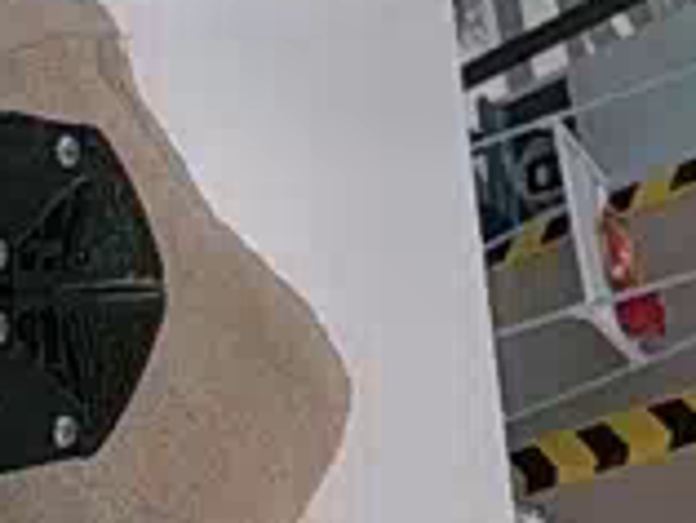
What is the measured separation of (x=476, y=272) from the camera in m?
0.588

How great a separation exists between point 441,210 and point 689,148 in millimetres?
2028

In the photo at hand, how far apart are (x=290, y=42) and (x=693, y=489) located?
2187 millimetres

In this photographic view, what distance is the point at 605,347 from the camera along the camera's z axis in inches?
87.58

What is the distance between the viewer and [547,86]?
2823mm

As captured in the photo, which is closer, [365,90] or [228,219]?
[228,219]

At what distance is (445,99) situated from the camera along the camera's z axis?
65.9cm

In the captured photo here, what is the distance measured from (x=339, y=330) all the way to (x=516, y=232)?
7.377 ft

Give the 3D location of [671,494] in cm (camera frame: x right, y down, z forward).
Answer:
(83.1, 59.9, 237.5)

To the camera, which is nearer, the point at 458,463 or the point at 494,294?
the point at 458,463

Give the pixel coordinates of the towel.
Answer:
(219, 396)

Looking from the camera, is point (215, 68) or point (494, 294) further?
point (494, 294)

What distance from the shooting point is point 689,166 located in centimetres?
238.8

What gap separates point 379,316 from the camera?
18.71 inches

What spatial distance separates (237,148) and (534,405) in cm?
196.6

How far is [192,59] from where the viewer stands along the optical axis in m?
0.426

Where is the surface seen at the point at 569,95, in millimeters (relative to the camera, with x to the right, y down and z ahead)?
(652, -488, 2775)

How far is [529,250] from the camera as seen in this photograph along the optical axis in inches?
100.88
